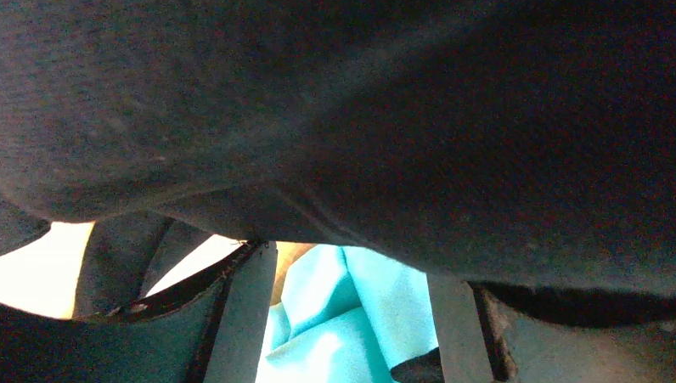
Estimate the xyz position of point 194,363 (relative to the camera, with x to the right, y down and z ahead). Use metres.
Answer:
(-0.027, 0.032, 0.069)

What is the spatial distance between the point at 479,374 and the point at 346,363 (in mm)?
99

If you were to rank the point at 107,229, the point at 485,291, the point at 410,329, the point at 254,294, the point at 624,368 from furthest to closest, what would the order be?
the point at 410,329 > the point at 107,229 > the point at 254,294 > the point at 485,291 > the point at 624,368

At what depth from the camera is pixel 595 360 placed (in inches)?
1.95

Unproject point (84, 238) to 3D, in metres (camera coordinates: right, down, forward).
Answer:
(-0.108, 0.020, 0.158)

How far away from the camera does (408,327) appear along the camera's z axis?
0.598 feet

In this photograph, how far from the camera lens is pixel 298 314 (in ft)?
0.62

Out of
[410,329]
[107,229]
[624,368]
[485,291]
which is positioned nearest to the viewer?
[624,368]

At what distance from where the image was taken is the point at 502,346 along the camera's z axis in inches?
2.95

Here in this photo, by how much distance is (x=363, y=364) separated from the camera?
17.5 cm

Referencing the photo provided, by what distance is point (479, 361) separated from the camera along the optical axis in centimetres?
8.7

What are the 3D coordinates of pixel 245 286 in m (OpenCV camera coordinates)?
(-0.026, 0.027, 0.103)

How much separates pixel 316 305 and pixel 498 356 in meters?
0.13

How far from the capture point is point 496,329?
0.255ft

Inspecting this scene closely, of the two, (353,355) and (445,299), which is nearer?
(445,299)

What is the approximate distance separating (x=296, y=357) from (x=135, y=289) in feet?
0.25

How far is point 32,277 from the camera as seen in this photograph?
0.15 metres

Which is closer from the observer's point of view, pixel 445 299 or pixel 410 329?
pixel 445 299

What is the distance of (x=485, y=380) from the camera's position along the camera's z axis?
8.3 cm

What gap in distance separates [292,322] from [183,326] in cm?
12.7

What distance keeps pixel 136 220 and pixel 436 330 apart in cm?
13.2

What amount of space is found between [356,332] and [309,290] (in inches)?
1.31

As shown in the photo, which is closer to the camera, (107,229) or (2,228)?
(2,228)
